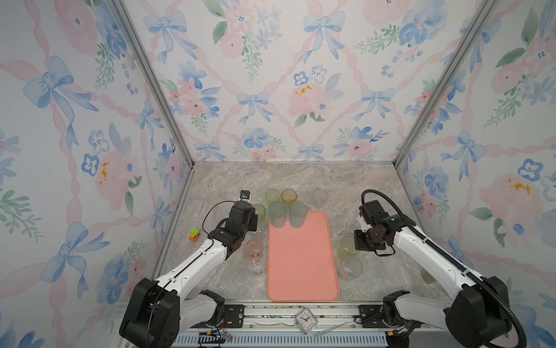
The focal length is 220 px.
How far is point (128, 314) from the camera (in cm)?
41.9
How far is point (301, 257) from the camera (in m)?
0.884
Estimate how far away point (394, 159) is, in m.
1.281
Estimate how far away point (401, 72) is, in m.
0.907
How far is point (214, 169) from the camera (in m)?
1.222
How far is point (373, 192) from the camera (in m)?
0.668
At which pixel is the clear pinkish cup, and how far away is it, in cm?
(350, 268), 85.4 cm
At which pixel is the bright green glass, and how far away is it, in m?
(260, 209), 0.965 m
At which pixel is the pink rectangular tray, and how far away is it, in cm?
(300, 267), 86.0 cm
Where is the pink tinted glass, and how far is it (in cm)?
(254, 249), 90.7 cm
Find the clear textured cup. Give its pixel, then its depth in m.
(321, 195), 1.009 m
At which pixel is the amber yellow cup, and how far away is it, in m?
(292, 195), 1.037 m
